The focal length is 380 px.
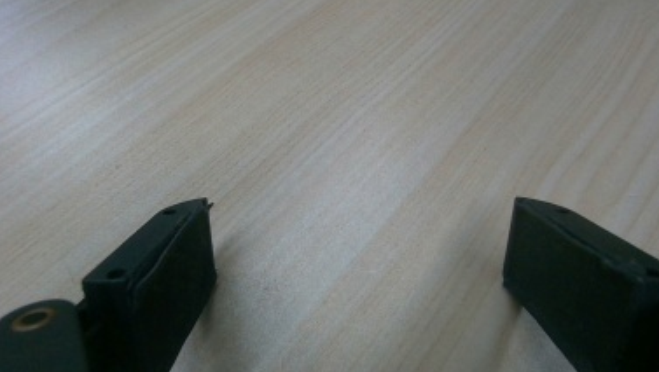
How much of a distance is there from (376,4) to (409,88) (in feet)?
0.165

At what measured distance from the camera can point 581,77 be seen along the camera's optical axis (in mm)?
146

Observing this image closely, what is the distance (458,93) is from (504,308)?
7.8 cm

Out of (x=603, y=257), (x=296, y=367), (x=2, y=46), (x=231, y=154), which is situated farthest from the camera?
(x=2, y=46)

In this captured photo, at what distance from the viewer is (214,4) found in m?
0.165

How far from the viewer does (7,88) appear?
14.0 centimetres

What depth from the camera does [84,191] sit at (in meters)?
0.119

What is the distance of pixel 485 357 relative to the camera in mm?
96

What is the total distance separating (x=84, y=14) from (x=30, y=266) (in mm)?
112

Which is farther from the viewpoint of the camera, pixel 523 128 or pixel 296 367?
pixel 523 128

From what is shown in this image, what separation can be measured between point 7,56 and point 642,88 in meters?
0.245

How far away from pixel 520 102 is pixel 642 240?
0.194ft

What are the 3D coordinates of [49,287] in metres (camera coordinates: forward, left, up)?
(0.104, 0.078, -0.028)

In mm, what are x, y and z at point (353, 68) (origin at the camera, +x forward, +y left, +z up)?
(147, -9, 45)

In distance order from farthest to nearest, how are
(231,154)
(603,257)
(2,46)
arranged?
(2,46), (231,154), (603,257)

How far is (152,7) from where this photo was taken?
0.538ft

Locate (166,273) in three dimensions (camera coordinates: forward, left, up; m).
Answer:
(0.068, 0.029, -0.016)

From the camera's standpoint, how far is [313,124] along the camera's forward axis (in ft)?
0.435

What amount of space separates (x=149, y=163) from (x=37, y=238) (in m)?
0.038

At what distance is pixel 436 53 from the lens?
0.497 feet

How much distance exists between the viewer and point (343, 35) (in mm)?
156

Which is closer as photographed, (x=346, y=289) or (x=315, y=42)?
(x=346, y=289)

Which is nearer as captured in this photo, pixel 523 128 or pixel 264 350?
pixel 264 350
